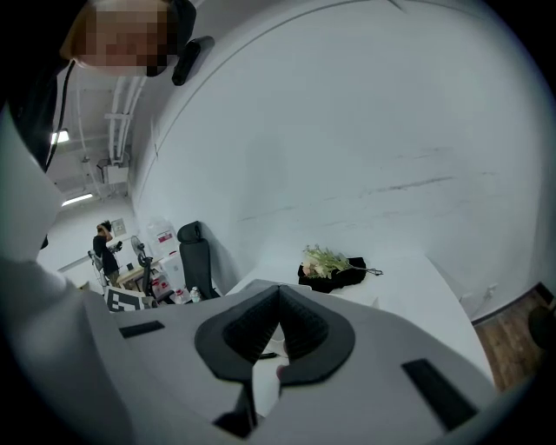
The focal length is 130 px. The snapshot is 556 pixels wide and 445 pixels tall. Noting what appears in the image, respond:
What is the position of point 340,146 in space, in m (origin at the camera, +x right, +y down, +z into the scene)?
(0.248, -0.292, 0.446)

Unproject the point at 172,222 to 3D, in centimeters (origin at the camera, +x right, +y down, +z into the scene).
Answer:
(-134.2, 3.1, 139.9)

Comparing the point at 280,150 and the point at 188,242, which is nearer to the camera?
the point at 280,150

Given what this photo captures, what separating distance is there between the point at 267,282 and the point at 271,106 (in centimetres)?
79.7

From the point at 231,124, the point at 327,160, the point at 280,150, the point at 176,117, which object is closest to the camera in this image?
the point at 327,160

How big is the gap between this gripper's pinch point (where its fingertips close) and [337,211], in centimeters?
50.0

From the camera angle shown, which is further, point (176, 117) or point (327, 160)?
point (176, 117)

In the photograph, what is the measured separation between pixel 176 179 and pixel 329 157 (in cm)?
137.4

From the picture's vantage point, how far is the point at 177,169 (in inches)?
40.88

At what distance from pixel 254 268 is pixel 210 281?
1.530 ft

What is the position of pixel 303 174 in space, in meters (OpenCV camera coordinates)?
(0.112, -0.202, 0.547)

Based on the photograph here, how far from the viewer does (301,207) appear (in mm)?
591

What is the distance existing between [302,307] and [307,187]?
53.5 cm

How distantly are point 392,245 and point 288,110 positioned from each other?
2.444ft

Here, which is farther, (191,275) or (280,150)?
(191,275)

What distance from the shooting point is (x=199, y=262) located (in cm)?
98.1

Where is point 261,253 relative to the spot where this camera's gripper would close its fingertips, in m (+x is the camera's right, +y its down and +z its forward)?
(-0.092, 0.149, 0.679)

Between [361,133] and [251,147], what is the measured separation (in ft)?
1.689

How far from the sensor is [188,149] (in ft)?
2.894

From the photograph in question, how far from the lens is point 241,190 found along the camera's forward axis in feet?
2.386

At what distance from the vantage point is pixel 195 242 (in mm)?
1001

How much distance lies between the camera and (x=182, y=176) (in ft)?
3.342

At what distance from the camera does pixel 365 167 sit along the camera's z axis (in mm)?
428

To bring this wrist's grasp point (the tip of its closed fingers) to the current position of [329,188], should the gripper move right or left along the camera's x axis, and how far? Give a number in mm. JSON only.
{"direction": "right", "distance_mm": 221}

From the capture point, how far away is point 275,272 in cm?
69.4

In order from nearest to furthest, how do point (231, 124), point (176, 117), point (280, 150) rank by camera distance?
point (280, 150)
point (231, 124)
point (176, 117)

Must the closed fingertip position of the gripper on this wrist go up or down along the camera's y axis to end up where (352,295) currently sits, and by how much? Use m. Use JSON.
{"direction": "down", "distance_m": 0.207}
